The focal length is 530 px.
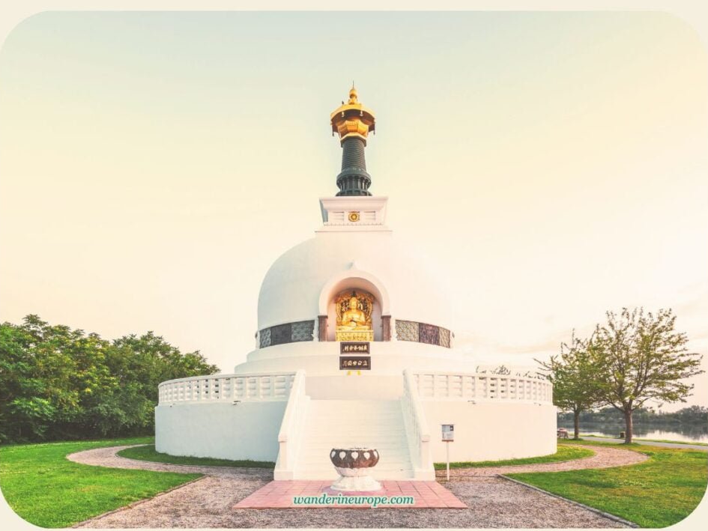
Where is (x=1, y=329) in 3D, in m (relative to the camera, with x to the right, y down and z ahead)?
(-15.35, 2.78, 23.25)

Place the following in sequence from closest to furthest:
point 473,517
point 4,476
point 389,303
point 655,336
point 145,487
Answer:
point 473,517, point 145,487, point 4,476, point 389,303, point 655,336

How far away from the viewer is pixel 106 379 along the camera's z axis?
29.1 metres

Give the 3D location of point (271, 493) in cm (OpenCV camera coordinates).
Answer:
(-156, 431, 1006)

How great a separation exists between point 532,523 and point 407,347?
39.3ft

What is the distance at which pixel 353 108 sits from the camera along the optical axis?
2703 centimetres

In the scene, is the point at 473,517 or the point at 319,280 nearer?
the point at 473,517

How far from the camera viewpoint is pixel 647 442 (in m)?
25.4

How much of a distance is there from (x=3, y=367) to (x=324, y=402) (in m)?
15.6

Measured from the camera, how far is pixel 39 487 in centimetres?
1091

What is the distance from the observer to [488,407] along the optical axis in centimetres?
1535

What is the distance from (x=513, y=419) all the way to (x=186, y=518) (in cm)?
1036

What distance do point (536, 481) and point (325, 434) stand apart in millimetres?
5208

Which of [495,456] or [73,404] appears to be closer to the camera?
[495,456]

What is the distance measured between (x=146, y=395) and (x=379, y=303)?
63.5ft

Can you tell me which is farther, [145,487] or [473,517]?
[145,487]

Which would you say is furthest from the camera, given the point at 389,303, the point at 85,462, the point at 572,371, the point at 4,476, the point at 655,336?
the point at 572,371

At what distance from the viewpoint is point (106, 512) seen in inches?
338

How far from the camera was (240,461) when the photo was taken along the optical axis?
15.0 m

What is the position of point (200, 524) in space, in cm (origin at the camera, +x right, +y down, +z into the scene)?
(-234, 394, 809)

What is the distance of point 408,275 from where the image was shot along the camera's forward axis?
2184 centimetres

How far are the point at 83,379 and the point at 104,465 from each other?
14212 millimetres

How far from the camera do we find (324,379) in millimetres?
16878
